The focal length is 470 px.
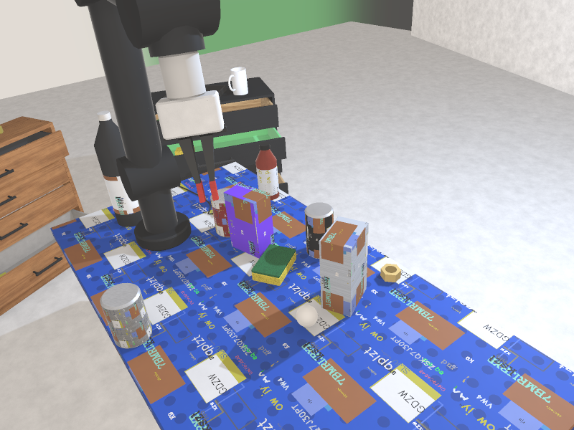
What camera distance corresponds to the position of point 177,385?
2.716 feet

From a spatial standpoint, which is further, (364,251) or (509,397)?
(364,251)

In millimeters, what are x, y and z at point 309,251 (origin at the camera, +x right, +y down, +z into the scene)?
(54, 86, 1106)

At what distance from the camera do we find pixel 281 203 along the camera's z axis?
4.374ft

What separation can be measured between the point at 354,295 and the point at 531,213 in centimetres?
176.0

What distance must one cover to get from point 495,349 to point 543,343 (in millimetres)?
964

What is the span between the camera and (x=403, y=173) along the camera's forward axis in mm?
2756

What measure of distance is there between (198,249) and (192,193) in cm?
29.8

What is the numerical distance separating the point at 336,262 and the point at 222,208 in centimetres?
38.6

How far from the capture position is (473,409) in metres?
0.751

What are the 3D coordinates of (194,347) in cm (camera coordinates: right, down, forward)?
(-17.8, 25.6, 89.8)

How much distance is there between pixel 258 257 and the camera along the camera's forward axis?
1.121 m

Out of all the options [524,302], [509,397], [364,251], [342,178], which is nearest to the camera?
[509,397]

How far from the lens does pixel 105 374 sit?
164.5 cm

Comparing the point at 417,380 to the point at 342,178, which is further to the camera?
the point at 342,178

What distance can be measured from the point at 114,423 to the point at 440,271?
1.372m

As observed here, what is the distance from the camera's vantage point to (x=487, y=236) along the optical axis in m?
2.185

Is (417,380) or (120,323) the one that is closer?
(417,380)

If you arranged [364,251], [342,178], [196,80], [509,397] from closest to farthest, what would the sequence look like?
[196,80] → [509,397] → [364,251] → [342,178]

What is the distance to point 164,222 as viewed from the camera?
3.836 ft

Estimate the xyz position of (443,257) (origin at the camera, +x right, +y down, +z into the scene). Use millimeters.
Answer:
(696, 190, 2072)

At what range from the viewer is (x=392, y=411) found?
29.83 inches

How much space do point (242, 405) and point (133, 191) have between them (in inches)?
21.68
